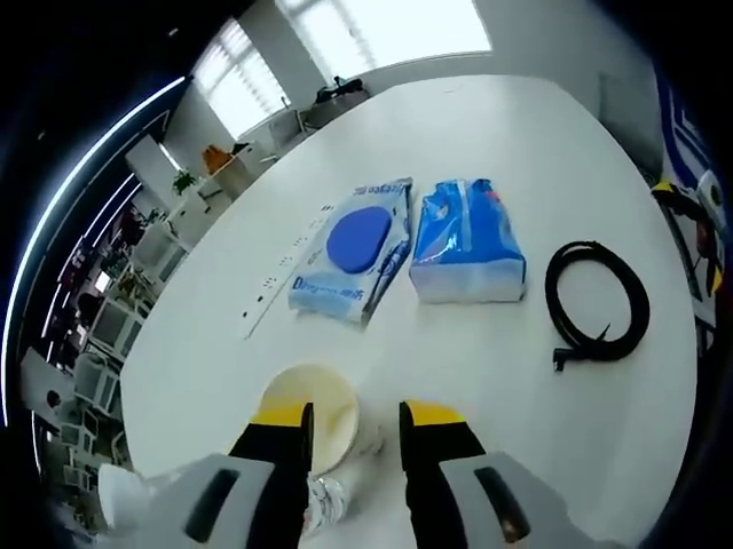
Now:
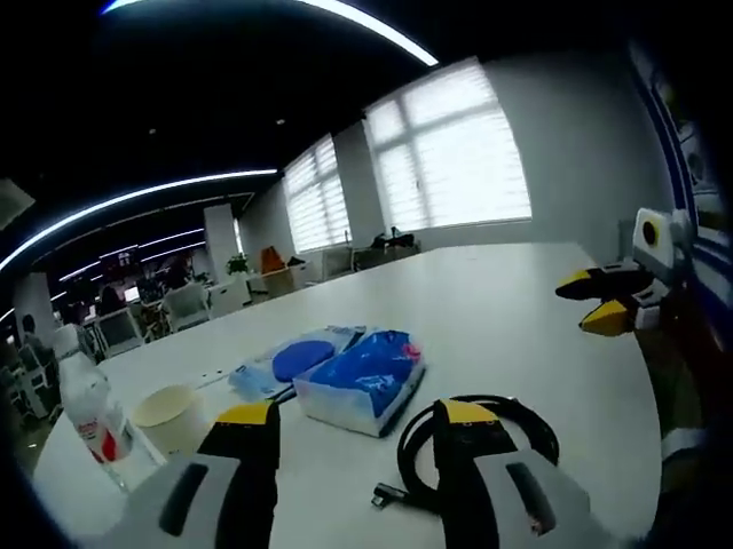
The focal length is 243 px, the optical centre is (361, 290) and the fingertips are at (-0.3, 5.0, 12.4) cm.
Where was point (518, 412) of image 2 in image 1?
[606, 254]
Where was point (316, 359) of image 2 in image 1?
[381, 232]
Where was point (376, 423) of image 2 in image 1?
[521, 287]
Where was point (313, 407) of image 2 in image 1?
[436, 292]
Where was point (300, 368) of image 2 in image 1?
[370, 250]
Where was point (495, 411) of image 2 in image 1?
[590, 253]
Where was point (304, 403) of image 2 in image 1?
[423, 291]
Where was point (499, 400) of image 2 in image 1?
[591, 245]
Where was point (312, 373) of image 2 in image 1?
[437, 255]
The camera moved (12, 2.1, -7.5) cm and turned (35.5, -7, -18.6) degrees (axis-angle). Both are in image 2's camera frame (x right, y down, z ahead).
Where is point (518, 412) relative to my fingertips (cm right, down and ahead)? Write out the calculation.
Match in image 1: (606, 254)
Lens distortion: too large to triangulate
Depth by eye ≈ 16.6 cm
Right of the camera ≈ 14.3 cm
Down from the camera ≈ 11.2 cm
Offset = (right, down, depth) - fingertips = (14.3, 11.2, 16.6) - (-0.3, 5.0, 12.4) = (14.6, 6.2, 4.2) cm
Between the fingers? no
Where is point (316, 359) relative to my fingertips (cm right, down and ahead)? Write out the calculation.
Match in image 1: (381, 232)
Lens distortion: small
Without the rotation = (381, 232) rotated by (-35.5, 7, 18.6) degrees = (407, 402)
Shift in x = 407 - 316 = 91 px
Pixels from centre = 407 - 361 = 46 px
Depth = (focal length * move right - pixels from centre * move ahead) / shift = (243 * 12 - 46 * (-7.5)) / 91 = (2916 - (-345)) / 91 = 3261 / 91 = 35.8 cm
Right of the camera ≈ -6.9 cm
Down from the camera ≈ 10.7 cm
Offset = (right, down, depth) - fingertips = (-6.9, 10.7, 35.8) - (-0.3, 5.0, 12.4) = (-6.6, 5.7, 23.4) cm
Between the fingers? no
